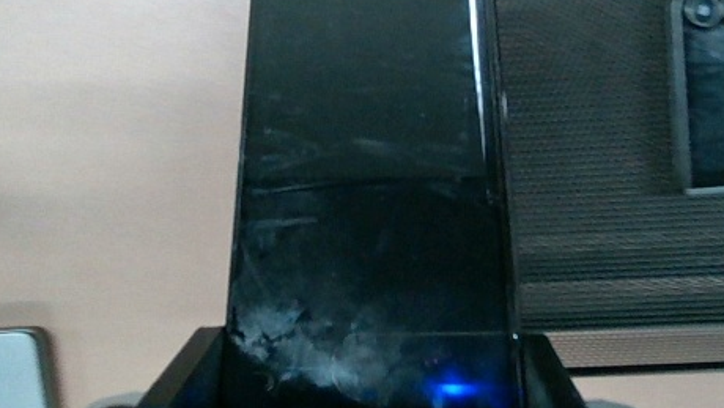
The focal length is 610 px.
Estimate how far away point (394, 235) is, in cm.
15.3
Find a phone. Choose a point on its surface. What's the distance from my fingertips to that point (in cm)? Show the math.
Where the fingertips would meet: at (377, 355), depth ≈ 16.4 cm
Phone: at (373, 367), depth ≈ 14.4 cm
Forward = object depth − fingertip depth = 14.4 − 16.4 = -2.0 cm
Right of the fingertips ≈ 0.0 cm
Down from the fingertips ≈ -0.4 cm
Total distance = √(forward² + right² + down²) = √((-2.0)² + 0.0² + (-0.4)²) = 2.0 cm
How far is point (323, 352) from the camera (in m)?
0.146
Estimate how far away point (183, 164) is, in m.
0.396
